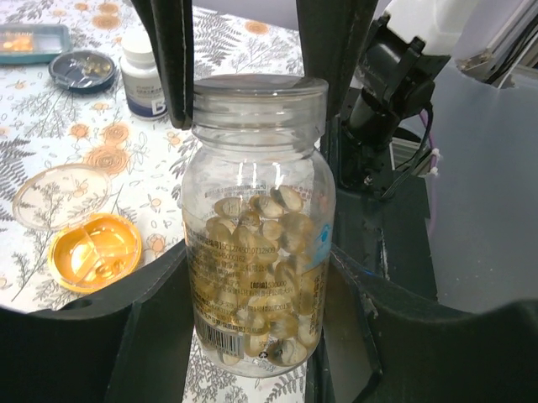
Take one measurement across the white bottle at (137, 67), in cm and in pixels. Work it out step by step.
Physical span ~ 9.5 cm
Endpoints: (128, 31), (150, 119)
Span in the image = sqrt((150 - 128)**2 + (119 - 31)**2) = 91 px
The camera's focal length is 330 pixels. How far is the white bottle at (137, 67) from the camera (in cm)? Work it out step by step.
Distance from the camera = focal length * physical span / span in the image = 330 * 9.5 / 91 = 34.5 cm
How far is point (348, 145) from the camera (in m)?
0.425
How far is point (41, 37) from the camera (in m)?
0.424
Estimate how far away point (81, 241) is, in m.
0.292
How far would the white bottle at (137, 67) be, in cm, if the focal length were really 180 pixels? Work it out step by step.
Distance from the camera = focal length * physical span / span in the image = 180 * 9.5 / 91 = 18.8 cm
